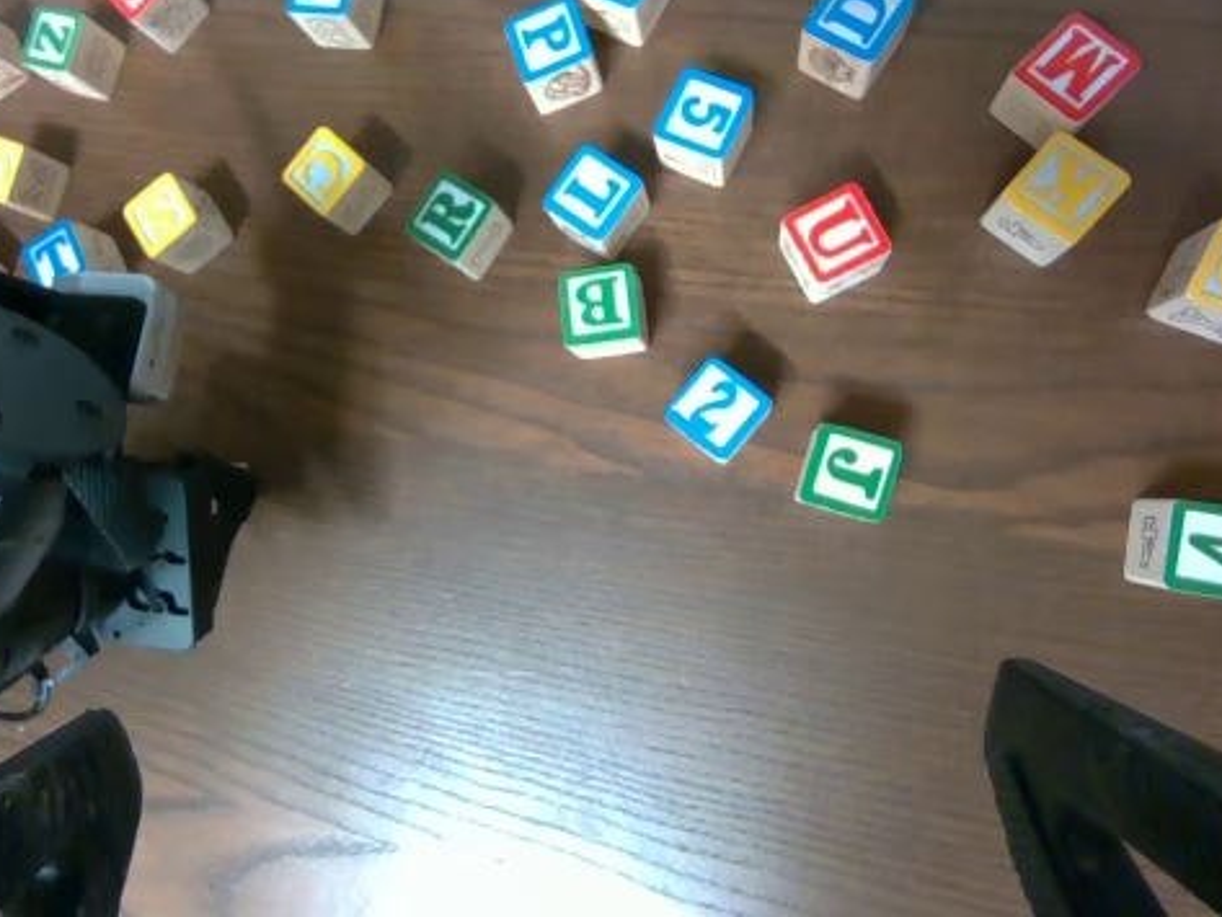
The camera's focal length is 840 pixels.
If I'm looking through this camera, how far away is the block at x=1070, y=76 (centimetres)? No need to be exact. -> 29 cm
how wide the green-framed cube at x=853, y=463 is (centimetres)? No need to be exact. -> 3 cm
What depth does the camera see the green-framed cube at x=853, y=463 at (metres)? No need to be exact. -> 0.30 m
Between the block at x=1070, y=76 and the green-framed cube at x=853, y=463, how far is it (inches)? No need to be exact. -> 6 in
